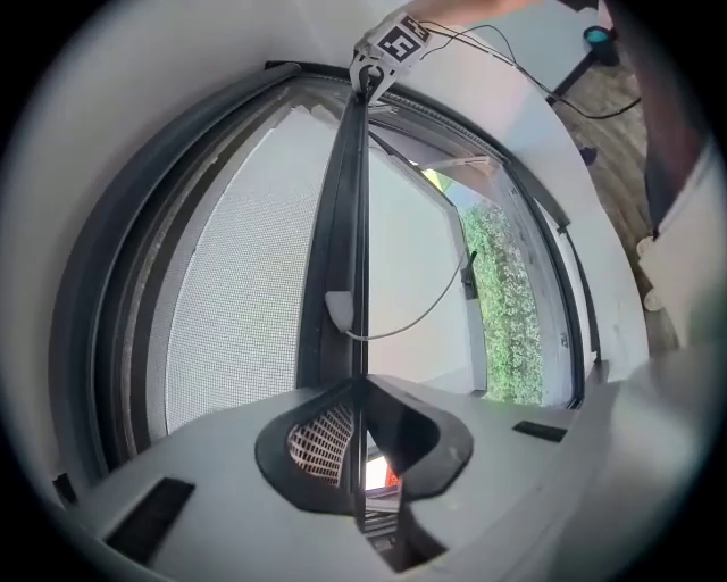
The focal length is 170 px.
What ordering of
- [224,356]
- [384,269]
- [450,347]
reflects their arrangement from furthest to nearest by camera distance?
[450,347]
[384,269]
[224,356]

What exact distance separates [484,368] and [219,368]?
0.70m

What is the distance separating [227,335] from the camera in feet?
0.56

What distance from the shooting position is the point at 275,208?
25.5cm

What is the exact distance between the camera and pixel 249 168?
0.24 metres

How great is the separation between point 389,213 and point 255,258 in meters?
0.35

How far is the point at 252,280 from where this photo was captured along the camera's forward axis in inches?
8.11

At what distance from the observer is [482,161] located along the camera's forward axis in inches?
19.48

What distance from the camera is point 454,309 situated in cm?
52.3

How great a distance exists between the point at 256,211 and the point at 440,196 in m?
0.72

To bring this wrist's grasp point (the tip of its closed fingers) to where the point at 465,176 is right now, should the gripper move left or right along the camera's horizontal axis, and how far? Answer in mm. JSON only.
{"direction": "right", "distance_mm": 441}

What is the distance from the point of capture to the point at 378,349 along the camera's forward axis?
0.30 meters

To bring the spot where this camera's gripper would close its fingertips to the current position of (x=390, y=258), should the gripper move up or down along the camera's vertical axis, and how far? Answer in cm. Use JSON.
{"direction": "up", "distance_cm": 12.7}

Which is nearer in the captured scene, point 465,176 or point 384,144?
point 384,144

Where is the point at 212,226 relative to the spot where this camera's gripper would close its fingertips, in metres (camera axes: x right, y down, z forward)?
(-0.228, -0.146, 0.083)

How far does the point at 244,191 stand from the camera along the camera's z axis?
23.1cm

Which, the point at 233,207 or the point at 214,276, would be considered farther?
the point at 233,207

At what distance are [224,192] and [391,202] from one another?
15.94 inches

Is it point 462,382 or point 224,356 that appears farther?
point 462,382

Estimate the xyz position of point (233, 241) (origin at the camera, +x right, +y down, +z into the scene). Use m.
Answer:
(-0.188, -0.070, 0.207)

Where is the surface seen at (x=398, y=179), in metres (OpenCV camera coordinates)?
(0.119, -0.390, 0.534)

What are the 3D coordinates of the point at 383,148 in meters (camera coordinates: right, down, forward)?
(0.064, -0.475, 0.476)

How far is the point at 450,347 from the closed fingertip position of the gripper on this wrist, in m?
0.44

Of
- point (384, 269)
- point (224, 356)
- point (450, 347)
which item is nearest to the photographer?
point (224, 356)

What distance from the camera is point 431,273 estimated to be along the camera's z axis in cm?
48.5

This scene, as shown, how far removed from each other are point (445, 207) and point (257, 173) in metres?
0.76

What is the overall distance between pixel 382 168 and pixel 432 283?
402 mm
